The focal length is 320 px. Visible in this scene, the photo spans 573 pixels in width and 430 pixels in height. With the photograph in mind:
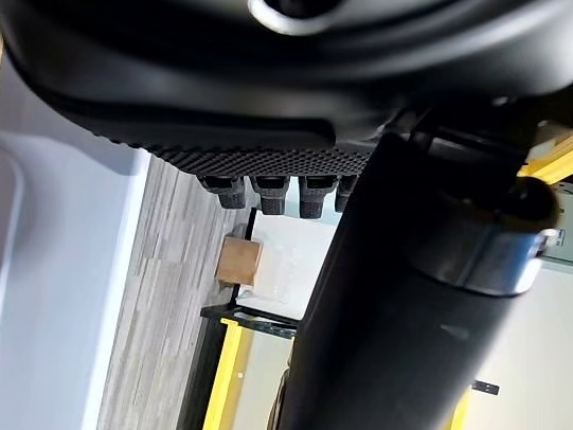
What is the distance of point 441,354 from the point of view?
55 mm

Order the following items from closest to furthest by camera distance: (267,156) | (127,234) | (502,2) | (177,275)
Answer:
(502,2) < (267,156) < (127,234) < (177,275)

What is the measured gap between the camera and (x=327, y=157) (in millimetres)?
86

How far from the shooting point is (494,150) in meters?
0.049

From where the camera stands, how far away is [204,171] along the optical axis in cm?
10.0

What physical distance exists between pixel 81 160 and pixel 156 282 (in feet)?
3.394

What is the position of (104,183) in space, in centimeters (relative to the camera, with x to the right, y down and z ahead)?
(-13.7, -2.3, 24.8)

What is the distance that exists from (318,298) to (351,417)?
2.5cm

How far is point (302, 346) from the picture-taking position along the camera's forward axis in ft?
0.229

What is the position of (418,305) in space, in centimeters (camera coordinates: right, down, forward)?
(2.3, 1.6, 5.3)

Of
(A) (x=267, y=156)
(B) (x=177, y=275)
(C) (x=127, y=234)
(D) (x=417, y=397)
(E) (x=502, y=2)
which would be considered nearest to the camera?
(E) (x=502, y=2)

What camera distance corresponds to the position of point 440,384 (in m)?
0.057

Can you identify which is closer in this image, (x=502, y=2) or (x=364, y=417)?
(x=502, y=2)

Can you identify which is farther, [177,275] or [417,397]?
[177,275]

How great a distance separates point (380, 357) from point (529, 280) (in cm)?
2.8

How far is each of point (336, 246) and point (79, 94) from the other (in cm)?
5.2

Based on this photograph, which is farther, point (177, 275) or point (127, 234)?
point (177, 275)

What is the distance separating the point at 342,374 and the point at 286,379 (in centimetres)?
2.5

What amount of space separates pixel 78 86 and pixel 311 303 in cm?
5.9

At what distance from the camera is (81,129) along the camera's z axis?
246mm

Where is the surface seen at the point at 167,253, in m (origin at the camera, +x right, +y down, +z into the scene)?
(-0.452, 0.151, 1.229)

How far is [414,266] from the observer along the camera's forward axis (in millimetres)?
52

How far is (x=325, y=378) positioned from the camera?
0.063m
